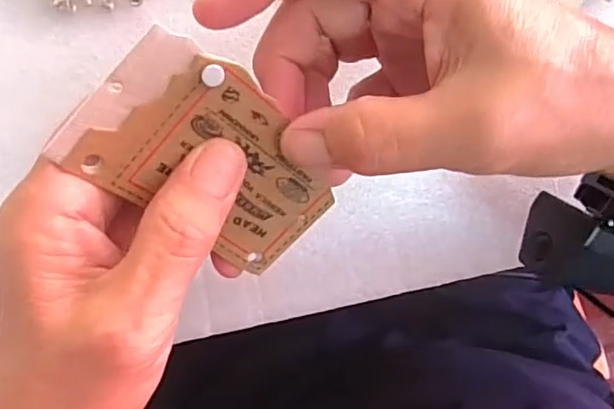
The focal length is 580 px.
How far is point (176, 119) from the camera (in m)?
0.18
